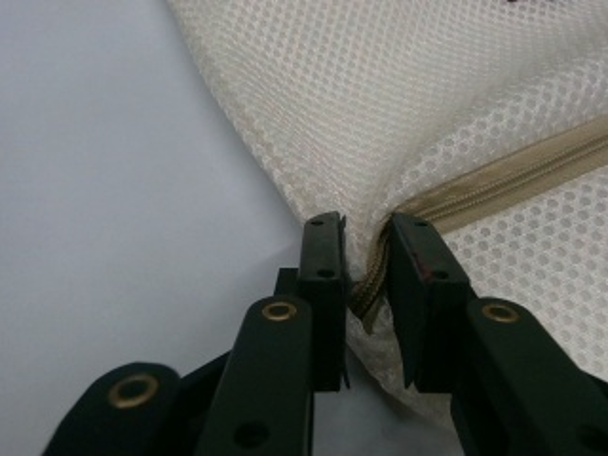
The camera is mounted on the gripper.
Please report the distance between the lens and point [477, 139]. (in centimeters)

11.1 centimeters.

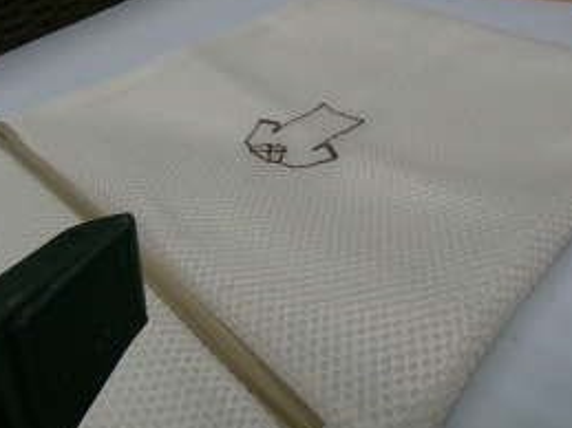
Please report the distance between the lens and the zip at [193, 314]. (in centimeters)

18.6 centimeters.

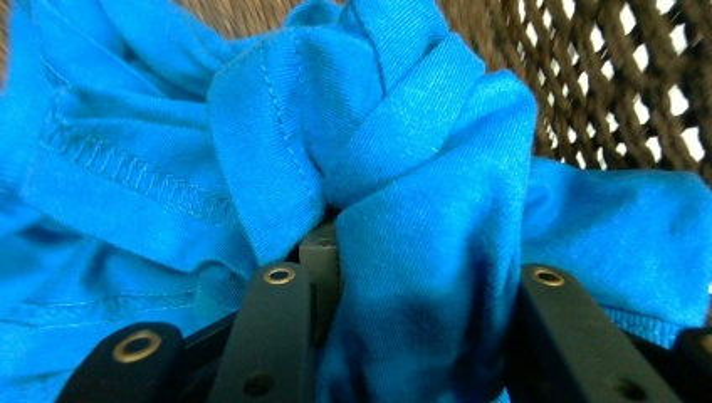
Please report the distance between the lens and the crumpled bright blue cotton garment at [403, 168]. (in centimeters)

7.5 centimeters.

